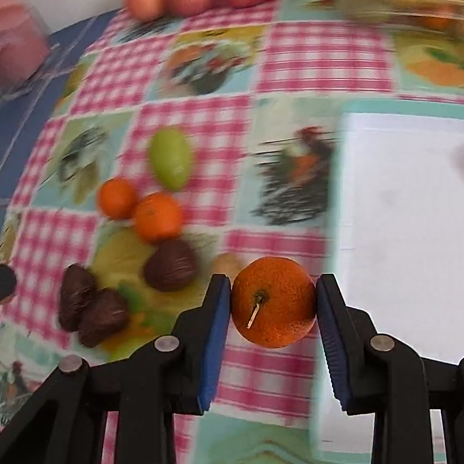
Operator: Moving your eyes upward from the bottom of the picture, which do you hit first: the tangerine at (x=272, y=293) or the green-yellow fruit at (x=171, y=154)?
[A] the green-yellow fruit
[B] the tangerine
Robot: [B] the tangerine
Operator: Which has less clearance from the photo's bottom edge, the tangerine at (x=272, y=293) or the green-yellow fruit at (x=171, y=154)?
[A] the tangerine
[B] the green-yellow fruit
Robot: [A] the tangerine
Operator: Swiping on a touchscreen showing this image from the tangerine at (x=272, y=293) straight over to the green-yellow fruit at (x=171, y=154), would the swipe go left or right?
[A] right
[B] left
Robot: [B] left
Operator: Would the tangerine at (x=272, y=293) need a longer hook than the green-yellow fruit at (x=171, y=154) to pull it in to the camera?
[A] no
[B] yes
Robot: [A] no
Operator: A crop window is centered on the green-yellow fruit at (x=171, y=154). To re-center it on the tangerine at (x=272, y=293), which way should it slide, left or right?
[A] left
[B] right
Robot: [B] right
